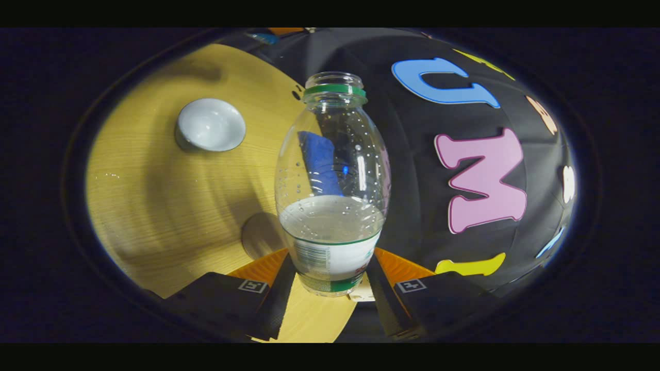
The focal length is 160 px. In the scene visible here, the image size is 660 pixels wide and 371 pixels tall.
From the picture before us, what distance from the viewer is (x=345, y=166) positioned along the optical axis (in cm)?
7.3

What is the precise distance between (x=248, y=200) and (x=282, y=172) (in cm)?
14.6

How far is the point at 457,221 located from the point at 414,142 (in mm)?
306

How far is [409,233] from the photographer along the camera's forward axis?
1.461ft

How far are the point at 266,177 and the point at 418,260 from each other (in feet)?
1.788

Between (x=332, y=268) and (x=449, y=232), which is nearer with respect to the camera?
(x=332, y=268)

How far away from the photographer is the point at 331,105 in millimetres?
71

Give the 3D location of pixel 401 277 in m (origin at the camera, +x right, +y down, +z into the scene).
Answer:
(0.048, 0.061, 0.083)

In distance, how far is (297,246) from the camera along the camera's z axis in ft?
0.308

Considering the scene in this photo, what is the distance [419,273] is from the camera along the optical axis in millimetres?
81

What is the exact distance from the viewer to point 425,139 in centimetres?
35.7

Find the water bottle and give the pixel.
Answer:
(332, 190)

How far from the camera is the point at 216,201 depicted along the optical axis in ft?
0.485

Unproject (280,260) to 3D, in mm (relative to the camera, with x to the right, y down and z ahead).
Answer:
(-41, 59, 113)

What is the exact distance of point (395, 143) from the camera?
408mm

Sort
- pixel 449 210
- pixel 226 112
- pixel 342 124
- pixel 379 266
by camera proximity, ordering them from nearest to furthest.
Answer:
pixel 342 124 < pixel 379 266 < pixel 226 112 < pixel 449 210

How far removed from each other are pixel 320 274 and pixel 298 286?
0.177 m

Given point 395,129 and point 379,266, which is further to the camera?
point 395,129
